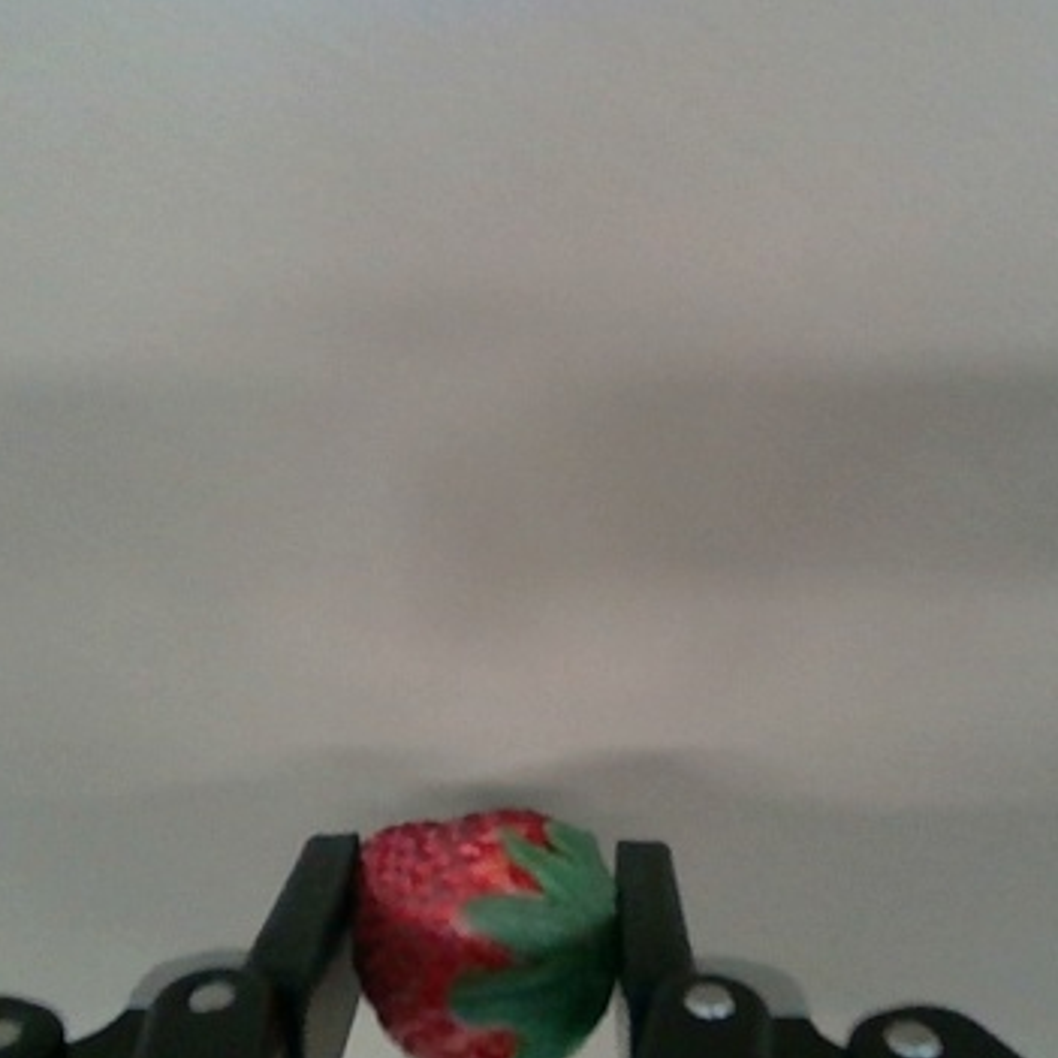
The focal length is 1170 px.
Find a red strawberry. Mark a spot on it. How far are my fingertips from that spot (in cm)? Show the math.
Where the fingertips would meet: pixel (494, 908), depth ≈ 16.4 cm
Red strawberry: pixel (486, 914), depth ≈ 12.9 cm
Ahead = object depth − fingertip depth = 12.9 − 16.4 = -3.5 cm
Right of the fingertips ≈ 0.1 cm
Down from the fingertips ≈ -1.2 cm
Distance = √(ahead² + right² + down²) = √((-3.5)² + 0.1² + (-1.2)²) = 3.7 cm
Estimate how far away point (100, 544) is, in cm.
17.2
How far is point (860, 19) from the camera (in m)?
0.148
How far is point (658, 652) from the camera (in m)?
0.173
